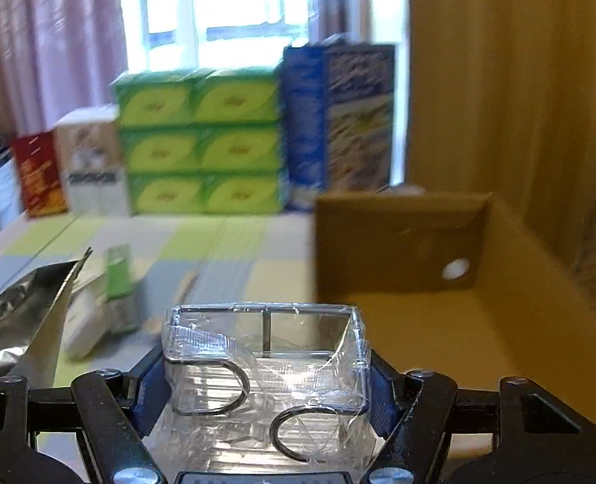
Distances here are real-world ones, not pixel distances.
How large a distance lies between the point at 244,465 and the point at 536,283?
1.154 feet

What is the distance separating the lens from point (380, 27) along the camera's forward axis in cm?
93.8

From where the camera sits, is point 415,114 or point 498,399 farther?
point 415,114

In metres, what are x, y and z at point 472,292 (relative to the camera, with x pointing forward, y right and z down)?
(0.521, 0.222, 0.063)

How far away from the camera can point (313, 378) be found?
123mm

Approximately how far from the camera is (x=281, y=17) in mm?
1911

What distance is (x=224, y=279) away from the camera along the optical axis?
0.57 meters

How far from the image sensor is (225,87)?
0.62 metres

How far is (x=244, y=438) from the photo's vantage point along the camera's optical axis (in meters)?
0.11

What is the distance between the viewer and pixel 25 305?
7.28 inches

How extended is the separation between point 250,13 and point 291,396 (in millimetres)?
2157

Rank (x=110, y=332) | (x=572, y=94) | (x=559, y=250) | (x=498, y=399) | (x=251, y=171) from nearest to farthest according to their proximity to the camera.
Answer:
(x=498, y=399), (x=110, y=332), (x=251, y=171), (x=572, y=94), (x=559, y=250)

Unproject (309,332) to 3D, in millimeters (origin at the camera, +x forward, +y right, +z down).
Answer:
(137, 4, 29)

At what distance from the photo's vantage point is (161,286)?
551 mm

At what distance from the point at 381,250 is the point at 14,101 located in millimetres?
1694

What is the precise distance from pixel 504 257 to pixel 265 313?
0.38 meters

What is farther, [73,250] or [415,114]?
[415,114]

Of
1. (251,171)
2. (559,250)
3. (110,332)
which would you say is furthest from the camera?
(559,250)

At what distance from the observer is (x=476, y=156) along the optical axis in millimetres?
820

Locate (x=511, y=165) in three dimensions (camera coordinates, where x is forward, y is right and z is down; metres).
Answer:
(0.828, 0.447, -0.159)

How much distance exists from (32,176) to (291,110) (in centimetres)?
48.7

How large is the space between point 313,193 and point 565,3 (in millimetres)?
665
